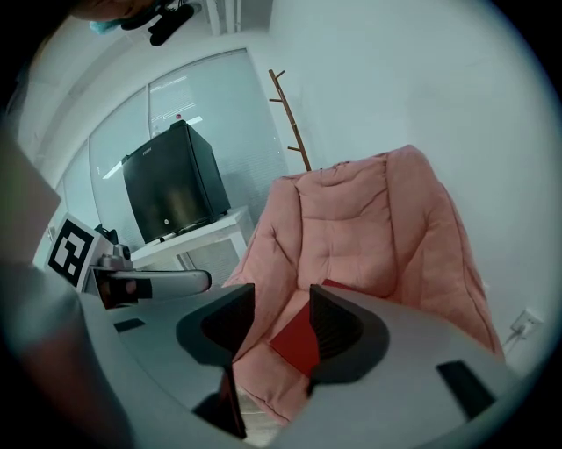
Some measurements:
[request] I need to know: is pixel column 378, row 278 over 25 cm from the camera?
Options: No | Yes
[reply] Yes
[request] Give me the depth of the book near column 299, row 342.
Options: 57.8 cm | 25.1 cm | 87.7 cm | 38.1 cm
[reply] 25.1 cm
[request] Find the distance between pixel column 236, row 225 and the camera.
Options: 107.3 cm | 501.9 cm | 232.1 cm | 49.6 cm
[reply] 49.6 cm
